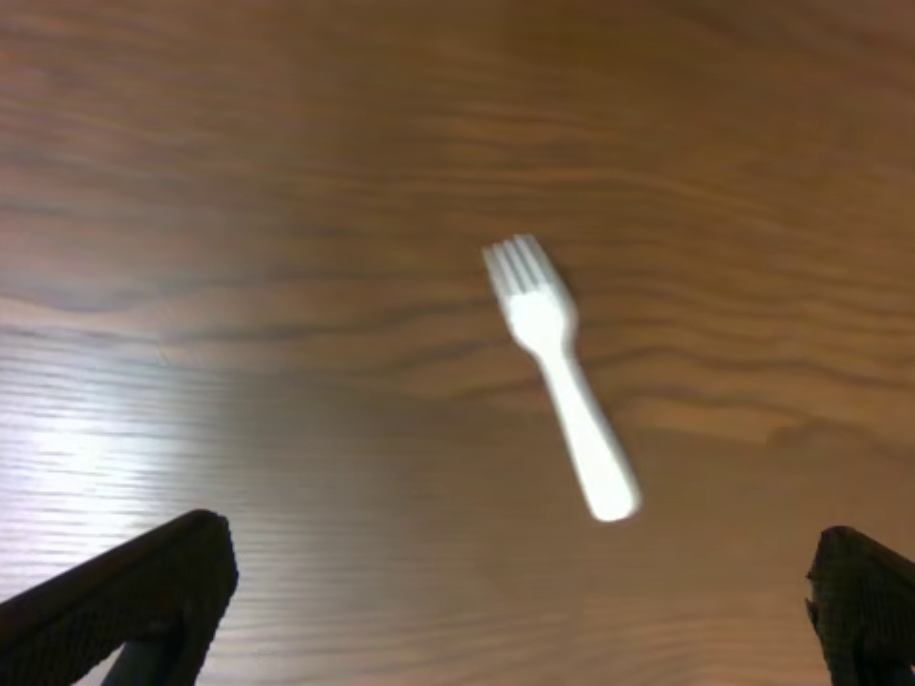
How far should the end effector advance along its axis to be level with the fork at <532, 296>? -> 20.0 cm
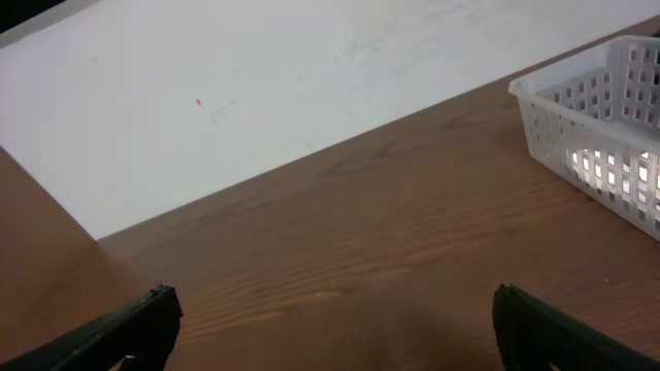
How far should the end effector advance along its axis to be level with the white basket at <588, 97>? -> 29.1 cm
